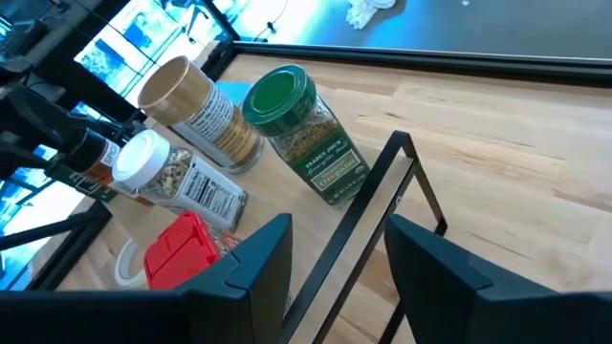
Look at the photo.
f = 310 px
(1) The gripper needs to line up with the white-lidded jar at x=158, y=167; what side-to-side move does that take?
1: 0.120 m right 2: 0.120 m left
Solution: 2
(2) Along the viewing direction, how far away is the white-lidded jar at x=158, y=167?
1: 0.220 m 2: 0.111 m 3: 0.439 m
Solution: 1
